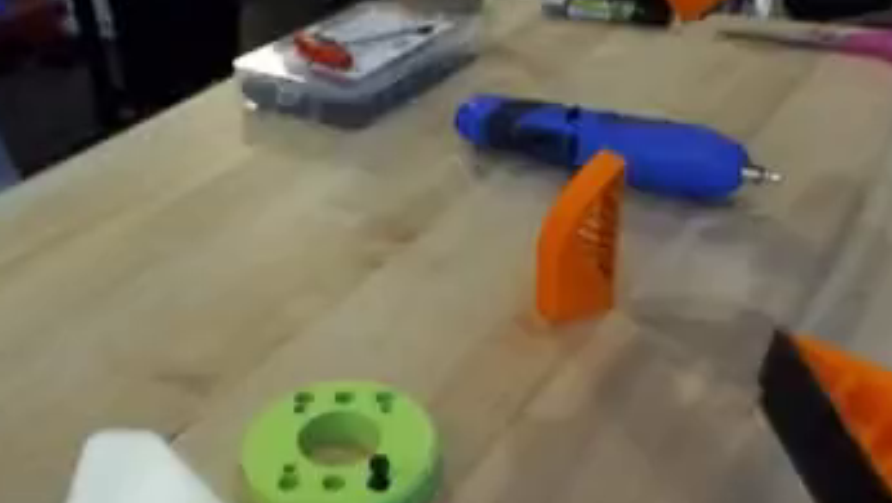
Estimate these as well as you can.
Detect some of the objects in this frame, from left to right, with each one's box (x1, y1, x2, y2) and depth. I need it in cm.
clear plastic box: [235, 3, 477, 129], 77.6 cm
red pliers: [291, 23, 433, 72], 78.1 cm
blue electric screwdriver: [456, 95, 781, 201], 59.9 cm
orange plastic part: [536, 152, 624, 322], 49.1 cm

